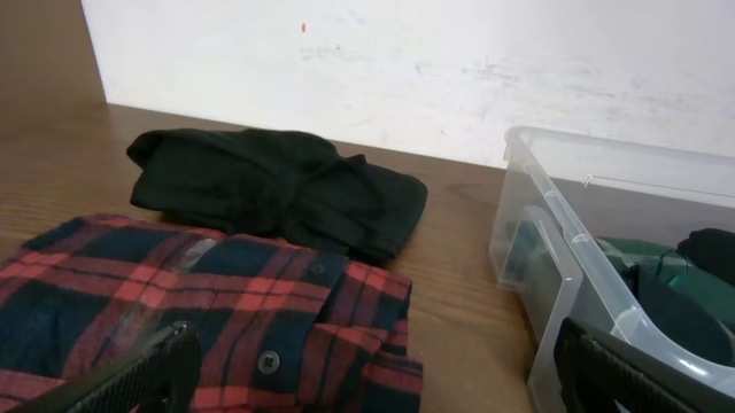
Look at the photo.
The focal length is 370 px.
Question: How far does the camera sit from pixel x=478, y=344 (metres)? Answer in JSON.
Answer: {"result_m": 0.303}

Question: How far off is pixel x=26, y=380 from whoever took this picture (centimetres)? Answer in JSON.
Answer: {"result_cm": 19.2}

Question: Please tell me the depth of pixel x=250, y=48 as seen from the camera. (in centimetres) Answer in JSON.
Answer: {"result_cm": 56.5}

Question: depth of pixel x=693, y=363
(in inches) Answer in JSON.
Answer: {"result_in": 5.4}

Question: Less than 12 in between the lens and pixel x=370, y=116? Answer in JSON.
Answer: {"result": false}

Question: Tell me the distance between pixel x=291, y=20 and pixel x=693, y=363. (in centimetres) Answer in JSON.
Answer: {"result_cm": 57.0}

